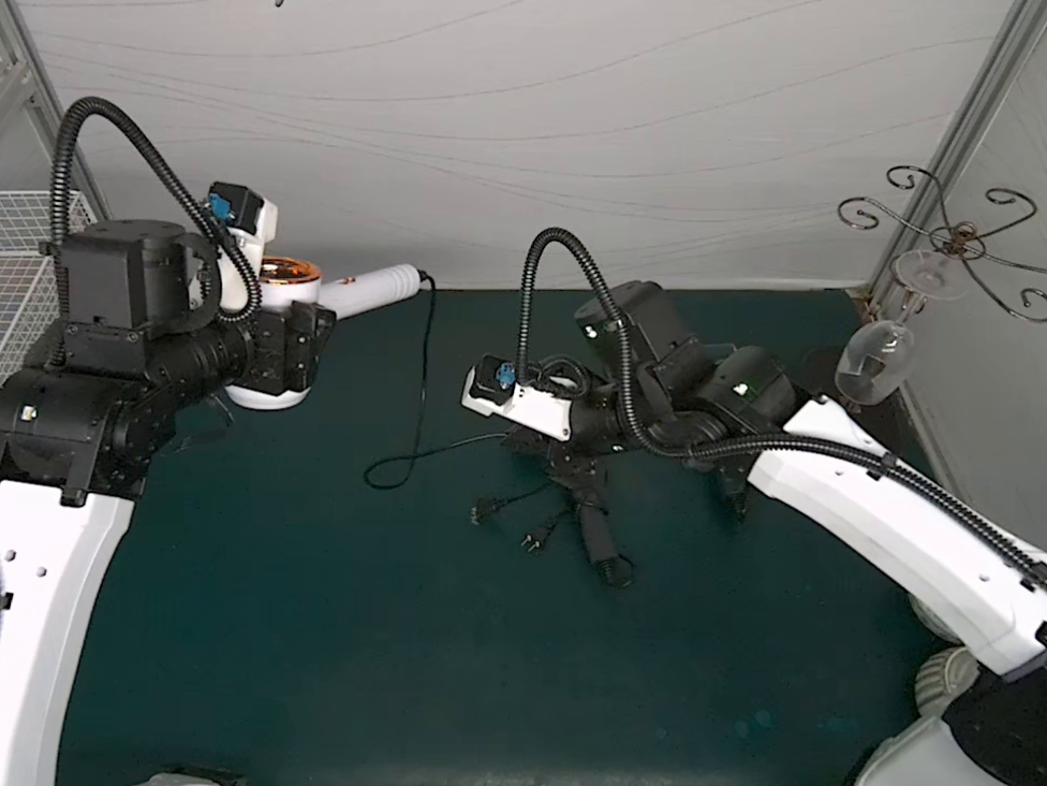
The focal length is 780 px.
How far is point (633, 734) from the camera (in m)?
0.829
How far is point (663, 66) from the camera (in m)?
0.987
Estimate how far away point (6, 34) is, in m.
0.914
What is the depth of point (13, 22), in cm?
91.0
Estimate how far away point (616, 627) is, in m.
0.913
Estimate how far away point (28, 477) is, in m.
0.409
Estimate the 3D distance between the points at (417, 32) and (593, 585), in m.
0.696
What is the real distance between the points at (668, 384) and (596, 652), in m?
0.481
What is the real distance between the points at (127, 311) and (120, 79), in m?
0.678
